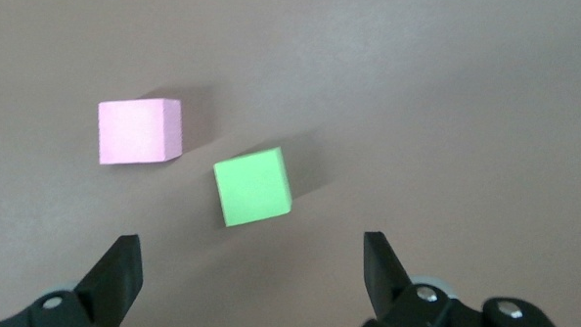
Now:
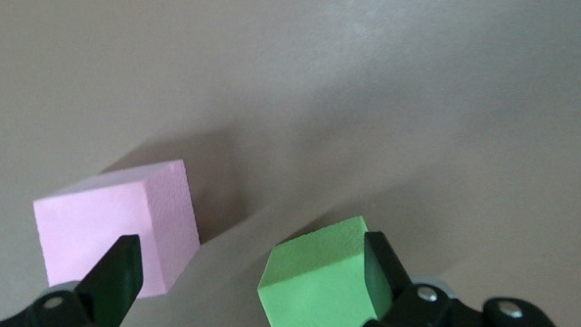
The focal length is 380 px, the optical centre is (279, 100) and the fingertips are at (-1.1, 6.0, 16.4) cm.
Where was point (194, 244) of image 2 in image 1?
[179, 149]
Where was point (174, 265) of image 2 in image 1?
[170, 150]
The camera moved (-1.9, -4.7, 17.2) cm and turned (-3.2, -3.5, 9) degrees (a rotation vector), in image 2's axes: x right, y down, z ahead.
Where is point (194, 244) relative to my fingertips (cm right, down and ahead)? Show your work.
In image 1: (179, 149)
Lens distortion: small
With the camera's turn undone = (179, 149) rotated by (3.2, 3.5, -9) degrees = (211, 140)
Shift in y = 140 - 244 = -104 px
Pixels from centre = 140 - 100 = 40 px
Depth = (focal length * move down - pixels from centre * move ahead) / shift = (380 * (-4.7) - 40 * 17.2) / (-104) = (-1786 - 688) / (-104) = -2474 / (-104) = 23.8 cm
Right of the camera = (x - centre x) * depth / focal length = (194 - 279) * 23.8 / 380 = -5.3 cm
Down from the camera = (y - centre y) * depth / focal length = (244 - 100) * 23.8 / 380 = 9.0 cm
Offset = (right, down, depth) - fingertips = (-5.3, 9.0, 23.8) - (-1.1, 6.0, 16.4) = (-4.2, 3.0, 7.4) cm
Between the fingers? no
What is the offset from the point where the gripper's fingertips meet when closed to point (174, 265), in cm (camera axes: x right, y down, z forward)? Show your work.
In image 1: (170, 150)
Lens distortion: small
With the camera's turn undone = (170, 150) rotated by (3.2, 3.5, -9) degrees = (203, 142)
Shift in y = 142 - 265 = -123 px
Pixels from centre = 142 - 100 = 42 px
Depth = (focal length * move down - pixels from centre * move ahead) / shift = (380 * (-4.7) - 42 * 17.2) / (-123) = (-1786 - 722.4) / (-123) = -2508.4 / (-123) = 20.4 cm
Right of the camera ~ -5.7 cm
Down from the camera ~ 9.0 cm
Offset = (right, down, depth) - fingertips = (-5.7, 9.0, 20.4) - (-1.1, 6.0, 16.4) = (-4.6, 3.0, 4.0) cm
Between the fingers? no
